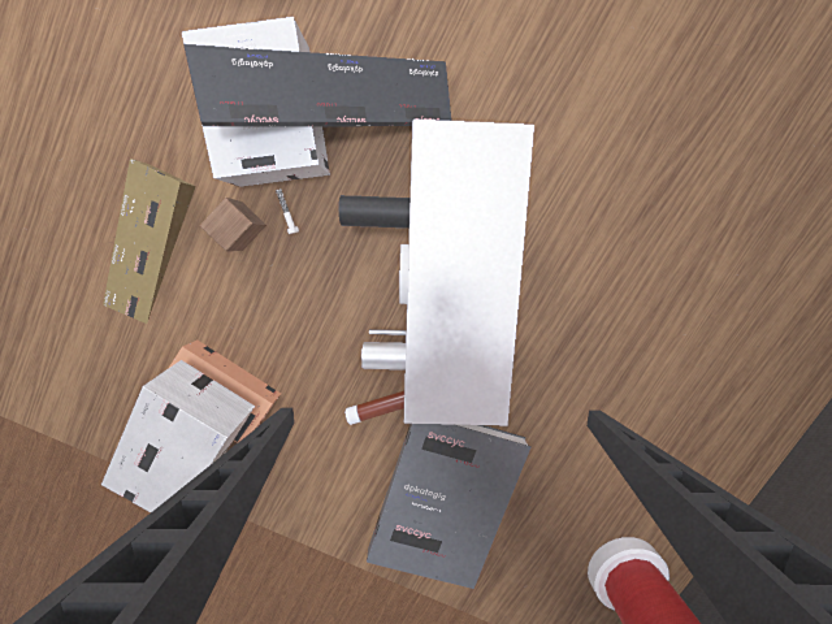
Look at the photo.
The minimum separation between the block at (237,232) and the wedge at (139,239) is 3.4cm.
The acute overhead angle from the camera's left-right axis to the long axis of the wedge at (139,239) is 64 degrees.
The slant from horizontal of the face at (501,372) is 0 degrees.
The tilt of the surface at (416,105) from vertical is 69 degrees.
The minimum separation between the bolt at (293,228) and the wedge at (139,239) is 8.0cm.
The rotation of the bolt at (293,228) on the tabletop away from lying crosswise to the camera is 73 degrees.
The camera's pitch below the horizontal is 79 degrees.
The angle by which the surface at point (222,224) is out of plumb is 90 degrees.
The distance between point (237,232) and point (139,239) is 10.7cm.
